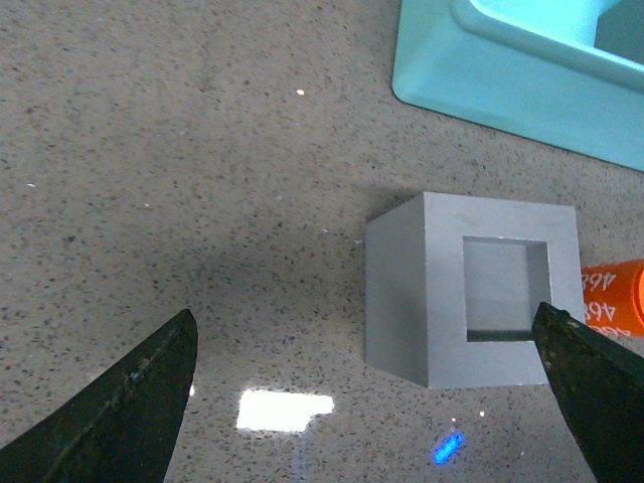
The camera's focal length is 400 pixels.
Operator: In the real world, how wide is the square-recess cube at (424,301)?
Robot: 116 mm
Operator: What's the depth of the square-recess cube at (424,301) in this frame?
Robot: 183 mm
